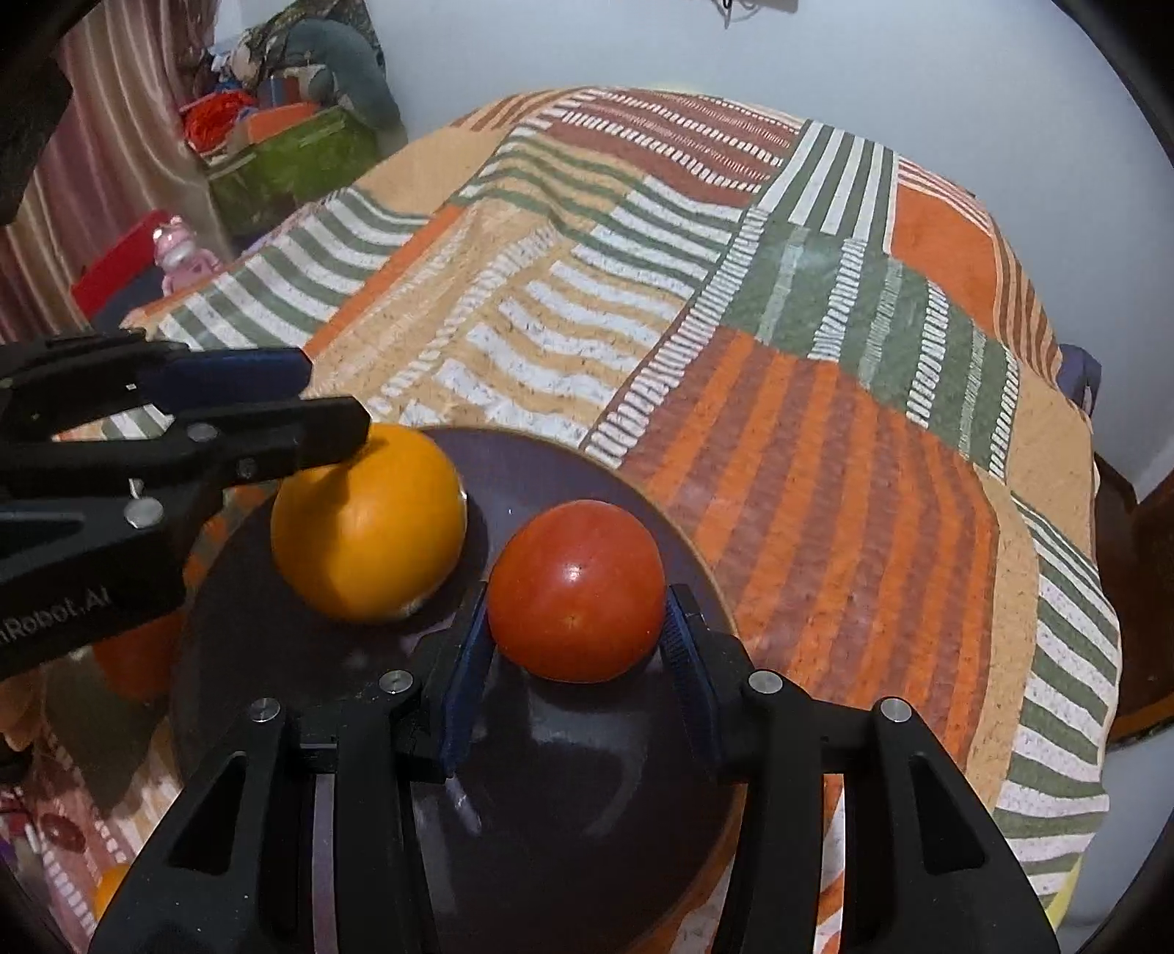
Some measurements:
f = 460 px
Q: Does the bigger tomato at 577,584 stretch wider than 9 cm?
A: Nope.
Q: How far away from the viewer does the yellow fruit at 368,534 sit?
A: 11 cm.
